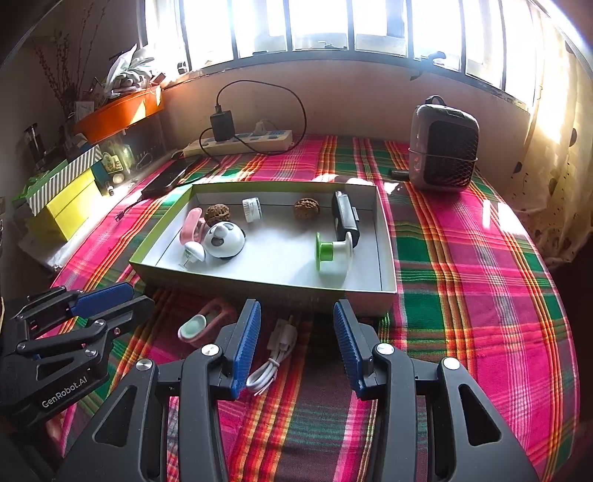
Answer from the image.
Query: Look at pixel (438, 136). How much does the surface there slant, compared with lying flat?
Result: 81 deg
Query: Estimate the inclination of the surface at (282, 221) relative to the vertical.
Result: 89 deg
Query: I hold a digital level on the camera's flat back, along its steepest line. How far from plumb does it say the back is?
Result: 43 deg
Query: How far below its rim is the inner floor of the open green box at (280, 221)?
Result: 1.4 inches
